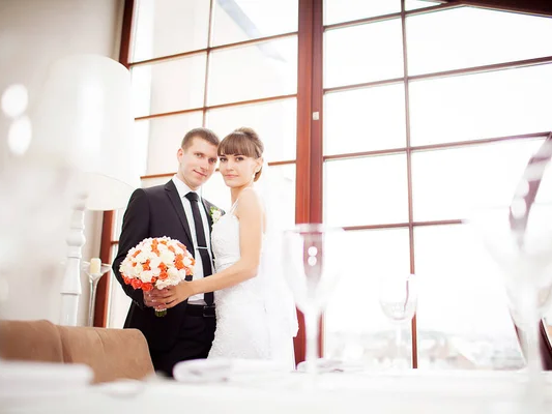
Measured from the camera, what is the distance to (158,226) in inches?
80.7

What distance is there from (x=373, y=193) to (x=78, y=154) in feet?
4.96

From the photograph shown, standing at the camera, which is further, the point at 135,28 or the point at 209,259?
the point at 135,28

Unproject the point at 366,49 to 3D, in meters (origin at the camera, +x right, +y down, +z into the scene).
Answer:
(0.53, -0.94, 2.99)

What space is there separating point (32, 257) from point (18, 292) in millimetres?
209

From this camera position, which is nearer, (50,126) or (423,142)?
(50,126)

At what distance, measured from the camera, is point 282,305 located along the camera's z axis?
191cm

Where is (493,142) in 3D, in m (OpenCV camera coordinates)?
(1.11, -0.33, 2.57)

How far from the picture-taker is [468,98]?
2705mm

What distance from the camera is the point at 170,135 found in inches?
135

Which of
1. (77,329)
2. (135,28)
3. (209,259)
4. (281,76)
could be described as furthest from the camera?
(135,28)

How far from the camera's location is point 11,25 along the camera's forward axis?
2.94m

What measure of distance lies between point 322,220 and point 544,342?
1.21 m

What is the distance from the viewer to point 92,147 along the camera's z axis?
236 centimetres

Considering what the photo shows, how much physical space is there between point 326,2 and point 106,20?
63.3 inches

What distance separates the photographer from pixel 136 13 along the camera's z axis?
3.77 metres

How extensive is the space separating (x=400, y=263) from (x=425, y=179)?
0.47 metres

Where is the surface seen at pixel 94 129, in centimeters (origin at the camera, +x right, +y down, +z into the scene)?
(-85, -36, 241)

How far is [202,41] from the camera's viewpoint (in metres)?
3.49

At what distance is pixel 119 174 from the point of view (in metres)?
2.41

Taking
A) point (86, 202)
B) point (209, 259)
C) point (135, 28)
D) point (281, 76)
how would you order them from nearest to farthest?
point (209, 259), point (86, 202), point (281, 76), point (135, 28)

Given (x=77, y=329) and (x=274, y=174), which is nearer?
(x=77, y=329)

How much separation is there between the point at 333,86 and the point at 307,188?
67cm
